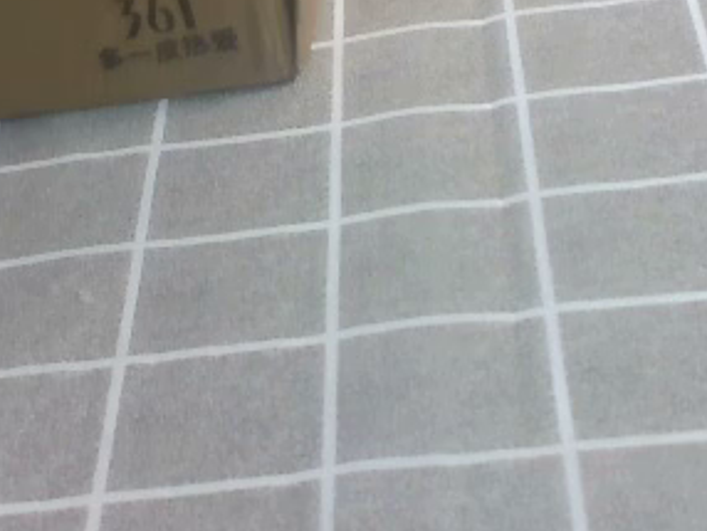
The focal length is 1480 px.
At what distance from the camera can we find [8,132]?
0.408 m

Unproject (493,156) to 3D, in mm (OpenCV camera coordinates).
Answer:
(34, -27, 364)

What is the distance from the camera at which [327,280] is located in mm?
341

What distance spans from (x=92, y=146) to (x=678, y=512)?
192 mm

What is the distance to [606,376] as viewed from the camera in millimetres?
305

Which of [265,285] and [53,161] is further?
[53,161]

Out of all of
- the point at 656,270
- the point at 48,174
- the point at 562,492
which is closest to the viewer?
the point at 562,492

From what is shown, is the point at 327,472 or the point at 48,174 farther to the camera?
the point at 48,174

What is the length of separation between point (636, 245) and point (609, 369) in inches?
1.49

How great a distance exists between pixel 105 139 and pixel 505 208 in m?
0.115

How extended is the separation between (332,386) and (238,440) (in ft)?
0.077

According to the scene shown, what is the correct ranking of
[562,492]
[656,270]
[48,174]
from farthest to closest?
[48,174] > [656,270] > [562,492]

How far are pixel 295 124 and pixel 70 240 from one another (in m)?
0.066

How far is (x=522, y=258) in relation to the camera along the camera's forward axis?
1.102 feet

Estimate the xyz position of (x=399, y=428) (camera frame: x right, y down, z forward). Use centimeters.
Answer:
(0.9, 3.3, 30.4)

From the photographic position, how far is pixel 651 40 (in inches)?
15.35

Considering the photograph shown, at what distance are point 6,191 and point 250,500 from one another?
133 mm

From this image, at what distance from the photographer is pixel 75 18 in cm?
38.6

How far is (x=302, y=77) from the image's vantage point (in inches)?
15.89

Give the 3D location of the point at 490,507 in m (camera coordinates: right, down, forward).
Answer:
(0.026, 0.047, 0.286)

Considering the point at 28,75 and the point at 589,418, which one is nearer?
the point at 589,418

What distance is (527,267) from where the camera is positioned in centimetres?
33.3

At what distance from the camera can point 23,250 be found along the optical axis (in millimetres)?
368
